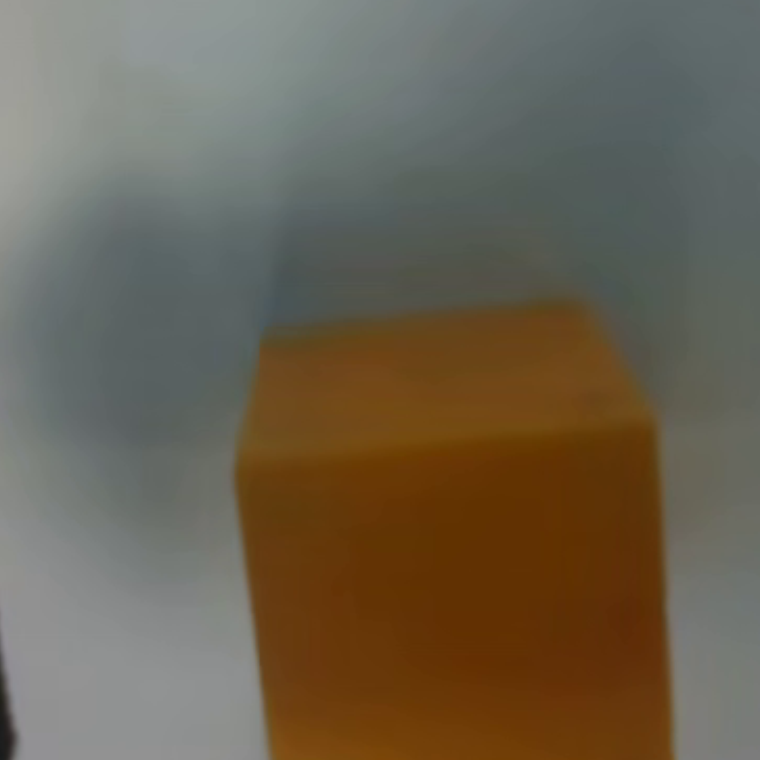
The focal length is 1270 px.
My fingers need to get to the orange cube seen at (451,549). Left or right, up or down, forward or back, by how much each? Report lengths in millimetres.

right: 3 mm, up: 6 mm, forward: 3 mm

